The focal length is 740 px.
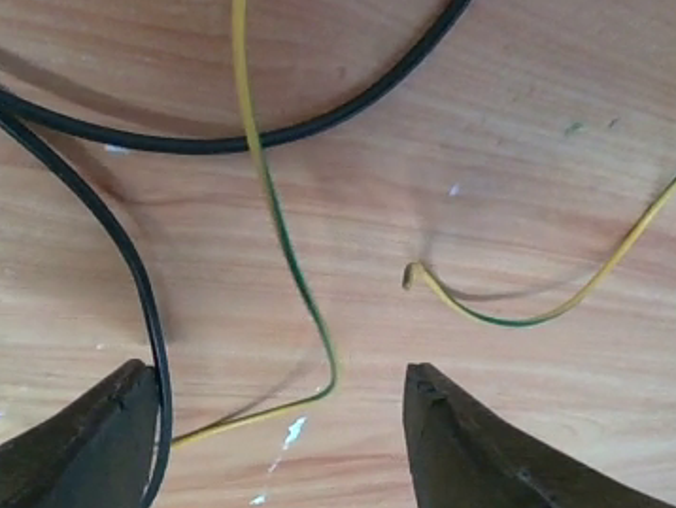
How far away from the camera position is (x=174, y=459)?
0.187 metres

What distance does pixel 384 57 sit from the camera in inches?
5.01

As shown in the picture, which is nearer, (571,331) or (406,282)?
(406,282)

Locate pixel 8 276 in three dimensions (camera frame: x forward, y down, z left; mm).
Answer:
(131, 4, 61)

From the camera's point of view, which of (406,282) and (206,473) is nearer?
(406,282)

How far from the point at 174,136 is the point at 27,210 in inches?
1.13

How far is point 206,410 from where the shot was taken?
177mm

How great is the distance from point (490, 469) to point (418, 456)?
4.7 cm

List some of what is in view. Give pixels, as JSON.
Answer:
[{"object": "yellow-green strand", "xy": [286, 238]}, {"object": "black strand", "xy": [144, 287]}]

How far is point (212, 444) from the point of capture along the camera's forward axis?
188mm

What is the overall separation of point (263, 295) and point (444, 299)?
46mm

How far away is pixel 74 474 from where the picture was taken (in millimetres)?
90

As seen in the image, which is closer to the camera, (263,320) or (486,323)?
(263,320)

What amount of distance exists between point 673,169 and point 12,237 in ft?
0.468

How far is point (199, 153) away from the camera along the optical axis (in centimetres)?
12.6

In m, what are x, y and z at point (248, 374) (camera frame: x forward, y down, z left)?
(0.173, 0.029, 0.022)

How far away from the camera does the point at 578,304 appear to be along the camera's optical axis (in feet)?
0.651

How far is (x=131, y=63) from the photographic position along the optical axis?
11.2cm
